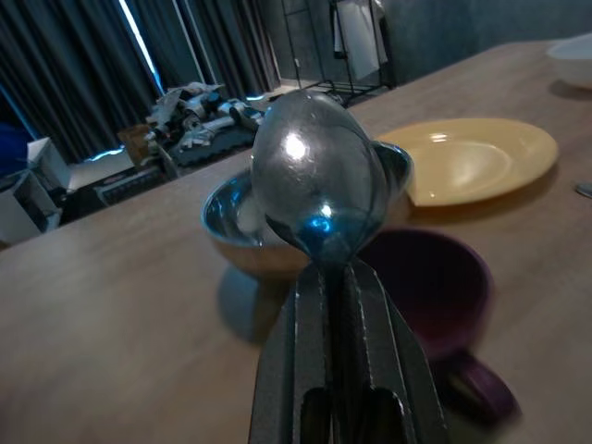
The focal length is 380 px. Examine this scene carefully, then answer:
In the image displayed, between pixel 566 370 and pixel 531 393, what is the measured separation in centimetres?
2.5

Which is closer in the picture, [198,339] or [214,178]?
[198,339]

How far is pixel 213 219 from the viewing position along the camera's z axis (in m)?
0.306

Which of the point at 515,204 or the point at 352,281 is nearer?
the point at 352,281

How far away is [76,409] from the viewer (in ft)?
0.868

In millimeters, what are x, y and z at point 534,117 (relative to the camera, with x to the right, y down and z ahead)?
(293, -128, 465)

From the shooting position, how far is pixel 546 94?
519mm

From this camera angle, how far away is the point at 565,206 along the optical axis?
307 millimetres

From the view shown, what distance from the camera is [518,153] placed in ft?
1.244

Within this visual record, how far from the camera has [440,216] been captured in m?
0.339

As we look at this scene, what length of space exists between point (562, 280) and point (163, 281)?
336 mm

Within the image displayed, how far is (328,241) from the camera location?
10.2cm

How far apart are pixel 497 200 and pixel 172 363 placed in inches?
12.02

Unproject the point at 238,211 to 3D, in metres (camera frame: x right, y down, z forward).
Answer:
(-0.053, -0.008, 0.327)

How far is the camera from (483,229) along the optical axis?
310 millimetres

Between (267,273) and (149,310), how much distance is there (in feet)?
0.489

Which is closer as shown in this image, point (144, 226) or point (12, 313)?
point (12, 313)
